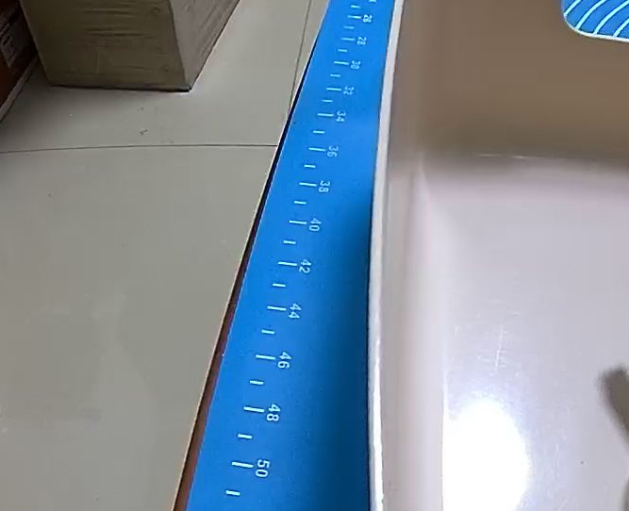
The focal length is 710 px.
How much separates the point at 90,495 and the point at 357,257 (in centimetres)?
54.5

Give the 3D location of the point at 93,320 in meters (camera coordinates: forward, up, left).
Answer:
(0.799, -0.070, 0.260)

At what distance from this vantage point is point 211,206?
0.888 metres

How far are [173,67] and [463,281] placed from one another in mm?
821

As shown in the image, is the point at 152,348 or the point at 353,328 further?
the point at 152,348

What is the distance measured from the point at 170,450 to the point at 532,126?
0.552 meters

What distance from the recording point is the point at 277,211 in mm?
277

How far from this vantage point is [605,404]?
0.735 feet

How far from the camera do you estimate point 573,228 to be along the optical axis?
10.62 inches

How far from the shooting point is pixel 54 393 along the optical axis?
0.747 m

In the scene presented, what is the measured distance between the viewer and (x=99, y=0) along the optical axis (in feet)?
2.930

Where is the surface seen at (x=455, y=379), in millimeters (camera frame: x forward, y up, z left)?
(232, -41, -48)

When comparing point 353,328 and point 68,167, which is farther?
point 68,167

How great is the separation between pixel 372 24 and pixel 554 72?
0.117 m

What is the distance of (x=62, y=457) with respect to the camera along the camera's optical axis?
703mm

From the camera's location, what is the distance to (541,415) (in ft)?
0.731

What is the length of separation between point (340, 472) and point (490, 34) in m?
0.167

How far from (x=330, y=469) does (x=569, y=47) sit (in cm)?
18.1

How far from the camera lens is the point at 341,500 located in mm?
209

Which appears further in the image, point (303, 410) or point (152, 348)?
point (152, 348)

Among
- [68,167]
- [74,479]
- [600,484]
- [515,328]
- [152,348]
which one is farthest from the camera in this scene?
[68,167]

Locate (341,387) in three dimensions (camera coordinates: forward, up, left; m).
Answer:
(0.233, -0.044, -0.009)

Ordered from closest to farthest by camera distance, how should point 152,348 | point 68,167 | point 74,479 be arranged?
point 74,479
point 152,348
point 68,167
